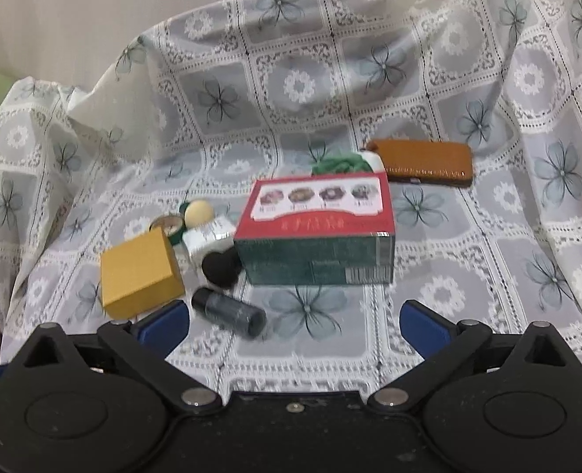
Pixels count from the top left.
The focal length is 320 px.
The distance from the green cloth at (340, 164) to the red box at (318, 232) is 0.119 m.
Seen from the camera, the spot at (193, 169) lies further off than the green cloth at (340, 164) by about 0.159 m.
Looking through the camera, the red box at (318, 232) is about 0.265 m away.
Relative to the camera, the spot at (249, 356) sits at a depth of 0.249 m.
